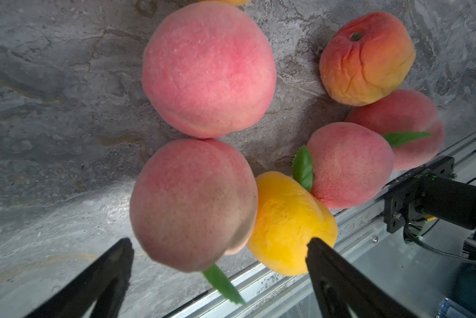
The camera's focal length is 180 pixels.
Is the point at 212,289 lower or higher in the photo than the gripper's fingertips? Lower
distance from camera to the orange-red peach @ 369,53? 146 mm
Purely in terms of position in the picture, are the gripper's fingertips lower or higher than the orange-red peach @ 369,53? Lower
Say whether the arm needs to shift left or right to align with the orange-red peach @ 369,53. Right
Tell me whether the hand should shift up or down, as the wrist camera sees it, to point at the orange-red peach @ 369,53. Up
